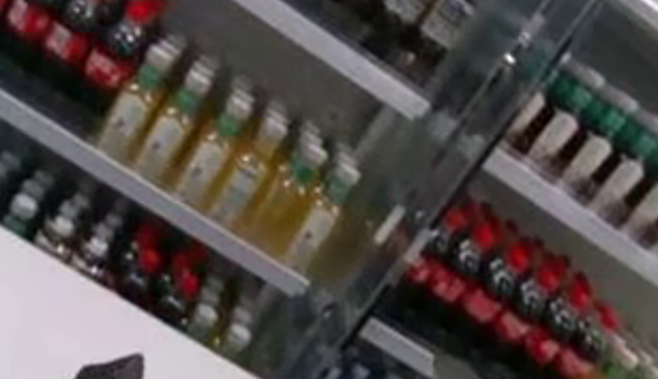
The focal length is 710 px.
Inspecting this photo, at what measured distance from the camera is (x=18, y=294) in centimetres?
53.3

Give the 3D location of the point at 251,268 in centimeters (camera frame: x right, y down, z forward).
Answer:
(-13.2, 13.2, 117.7)

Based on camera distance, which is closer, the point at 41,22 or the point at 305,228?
the point at 41,22

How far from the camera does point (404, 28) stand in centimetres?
117.3

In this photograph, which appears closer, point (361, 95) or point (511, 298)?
point (511, 298)

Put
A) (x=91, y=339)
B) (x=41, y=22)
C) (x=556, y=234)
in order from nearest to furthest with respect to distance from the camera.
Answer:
(x=91, y=339), (x=41, y=22), (x=556, y=234)

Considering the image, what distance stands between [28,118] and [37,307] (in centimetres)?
62.4

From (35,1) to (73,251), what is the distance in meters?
0.41

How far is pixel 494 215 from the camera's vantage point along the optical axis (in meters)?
1.48

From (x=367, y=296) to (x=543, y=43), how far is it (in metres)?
0.45

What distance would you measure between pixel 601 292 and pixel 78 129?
46.70 inches

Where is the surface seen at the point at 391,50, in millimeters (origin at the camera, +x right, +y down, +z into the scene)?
(98, -229, 1185)

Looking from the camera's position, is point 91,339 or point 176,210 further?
point 176,210

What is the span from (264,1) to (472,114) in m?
0.35

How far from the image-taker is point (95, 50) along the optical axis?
1082 millimetres

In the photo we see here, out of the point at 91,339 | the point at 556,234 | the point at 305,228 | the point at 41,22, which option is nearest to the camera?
the point at 91,339

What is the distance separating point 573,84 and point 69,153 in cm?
83.8

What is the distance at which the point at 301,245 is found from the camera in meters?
1.19

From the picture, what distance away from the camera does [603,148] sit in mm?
1250

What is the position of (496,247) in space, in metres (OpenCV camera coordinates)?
(0.296, 0.104, 1.311)

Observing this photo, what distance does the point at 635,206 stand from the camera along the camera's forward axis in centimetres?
130.1

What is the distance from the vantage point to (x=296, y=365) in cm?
114.2

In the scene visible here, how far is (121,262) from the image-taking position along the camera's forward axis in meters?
1.18
